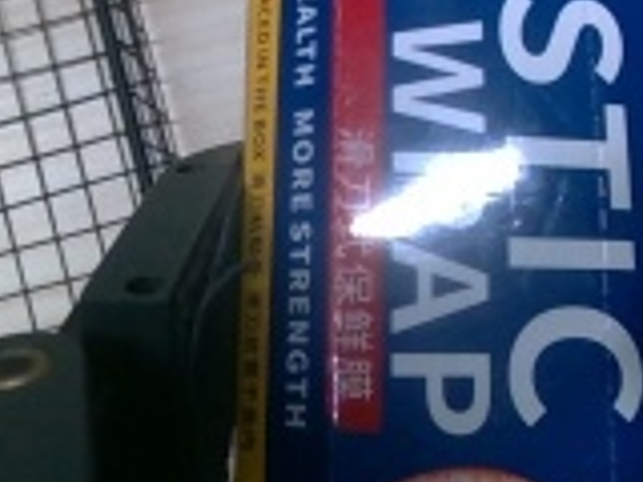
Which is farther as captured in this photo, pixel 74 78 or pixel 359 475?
pixel 74 78

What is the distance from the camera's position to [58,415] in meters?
0.066

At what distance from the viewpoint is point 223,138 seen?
27.1cm

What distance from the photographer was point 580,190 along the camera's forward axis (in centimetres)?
8.6

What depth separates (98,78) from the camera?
270mm

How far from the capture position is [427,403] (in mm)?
81

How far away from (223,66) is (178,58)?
1.4 centimetres

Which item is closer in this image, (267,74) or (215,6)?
(267,74)

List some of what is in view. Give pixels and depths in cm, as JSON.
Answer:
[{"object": "box", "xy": [472, 134], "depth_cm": 8.5}]

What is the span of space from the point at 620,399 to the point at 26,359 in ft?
0.176

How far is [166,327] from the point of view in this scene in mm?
73

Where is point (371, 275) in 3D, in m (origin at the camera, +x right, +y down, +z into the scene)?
(0.005, 0.003, 0.082)

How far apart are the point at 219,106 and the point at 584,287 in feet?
0.655

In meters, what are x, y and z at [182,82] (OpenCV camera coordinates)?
(-0.042, -0.049, 0.270)

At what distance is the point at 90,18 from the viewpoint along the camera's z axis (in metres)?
0.269

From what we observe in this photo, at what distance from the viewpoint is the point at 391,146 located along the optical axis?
0.084 m

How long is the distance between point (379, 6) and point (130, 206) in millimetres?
196
